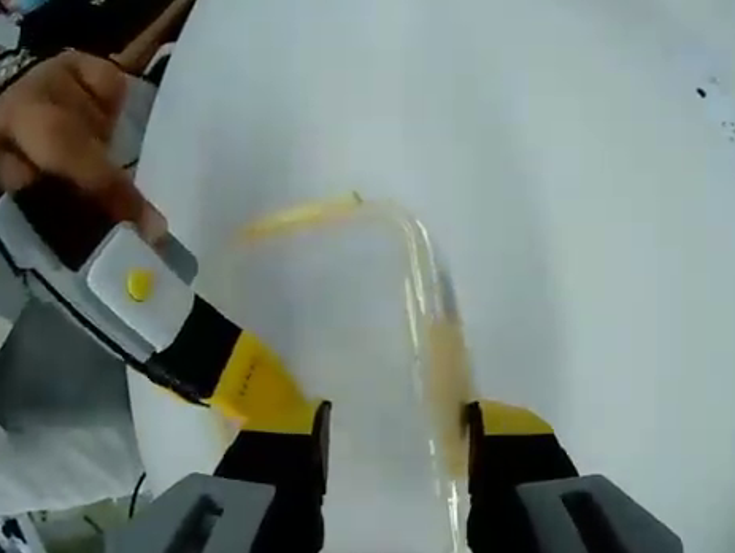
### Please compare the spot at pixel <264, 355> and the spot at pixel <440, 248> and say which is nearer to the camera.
the spot at pixel <264, 355>

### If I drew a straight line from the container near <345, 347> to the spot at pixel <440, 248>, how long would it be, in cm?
8.4 cm

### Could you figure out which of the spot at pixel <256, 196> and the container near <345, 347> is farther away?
the spot at pixel <256, 196>

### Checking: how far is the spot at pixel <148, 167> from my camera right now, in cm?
31.1 cm

